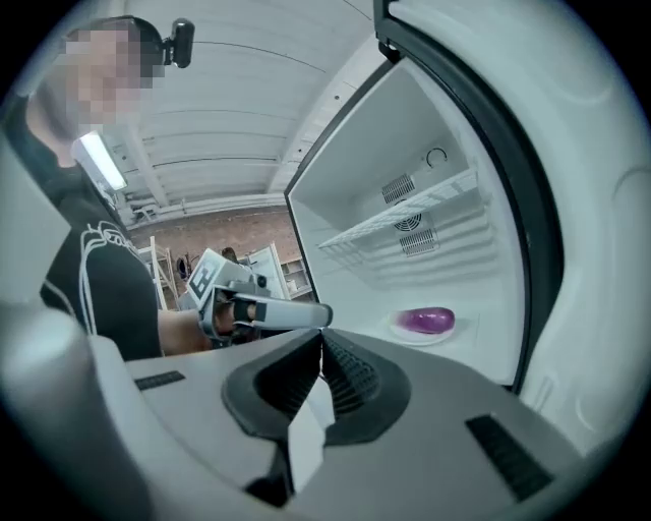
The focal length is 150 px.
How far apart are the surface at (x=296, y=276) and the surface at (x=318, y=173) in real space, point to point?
277.8 cm

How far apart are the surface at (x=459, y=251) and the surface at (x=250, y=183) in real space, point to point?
322.6 cm

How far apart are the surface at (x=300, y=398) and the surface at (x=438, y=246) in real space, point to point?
39.5 cm

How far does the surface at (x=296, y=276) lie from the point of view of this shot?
298.4 cm

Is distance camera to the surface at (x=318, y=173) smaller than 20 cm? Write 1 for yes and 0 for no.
0

